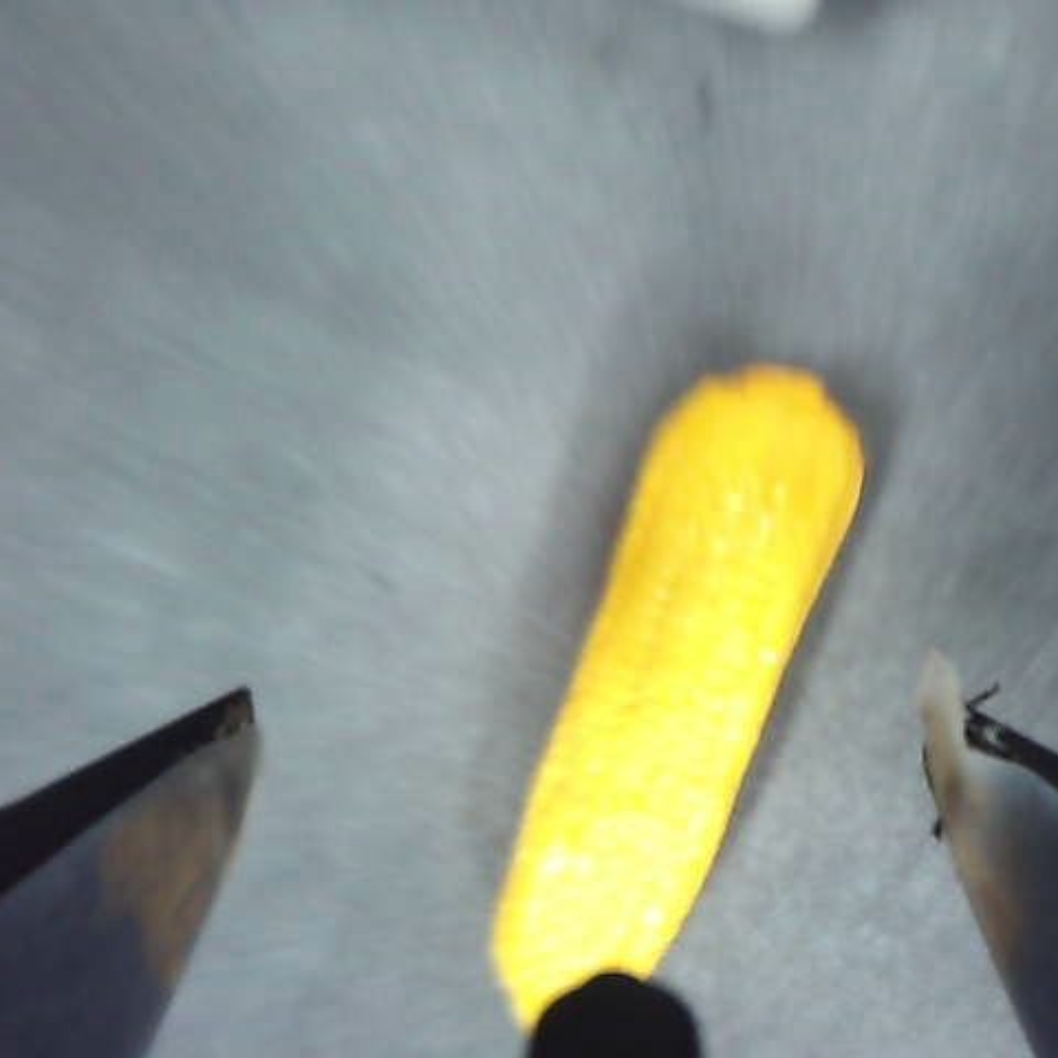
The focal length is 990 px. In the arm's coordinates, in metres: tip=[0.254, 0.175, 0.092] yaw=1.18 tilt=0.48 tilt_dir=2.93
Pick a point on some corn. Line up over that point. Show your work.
Corn: pixel (691, 673)
Where the gripper would land: (624, 688)
Gap right in the picture ≈ 0.014 m
Gap up in the picture ≈ 0.003 m
Picture right, in the arm's axes = (cos(yaw), sin(yaw)) = (cos(1.18), sin(1.18)) = (0.381, 0.925)
Picture up, in the arm's axes = (-sin(yaw), cos(yaw)) = (-0.925, 0.381)
Move = gap right × picture right + gap up × picture up = 0.014 × (0.381, 0.925) + 0.003 × (-0.925, 0.381) = (0.003, 0.014) m
New position = tip + move = (0.254, 0.175) + (0.003, 0.014) = (0.257, 0.189) m
Distance to move = √(0.003² + 0.014²) = 0.014 m
Lined up before moving (within 0.02 m)? 0.014 < 0.02, so yes
